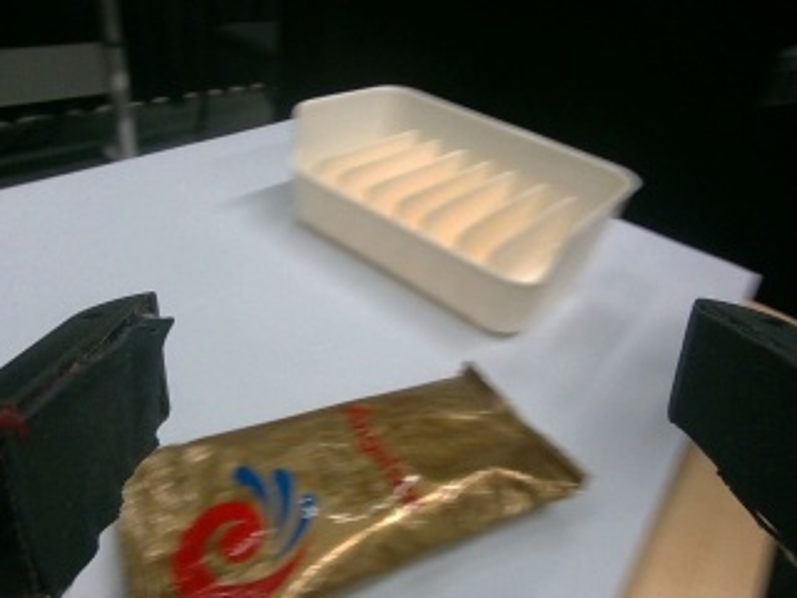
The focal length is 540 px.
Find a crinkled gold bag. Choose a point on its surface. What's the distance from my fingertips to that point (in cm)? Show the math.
Where the fingertips would meet: at (417, 330), depth ≈ 11.2 cm
Crinkled gold bag: at (285, 507), depth ≈ 21.6 cm
Ahead = object depth − fingertip depth = 21.6 − 11.2 = 10.4 cm
Right of the fingertips ≈ -4.3 cm
Down from the fingertips ≈ 7.7 cm
Total distance = √(ahead² + right² + down²) = √(10.4² + (-4.3)² + 7.7²) = 13.6 cm
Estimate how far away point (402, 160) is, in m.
0.433
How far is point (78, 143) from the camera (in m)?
1.989
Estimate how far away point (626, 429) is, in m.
0.311
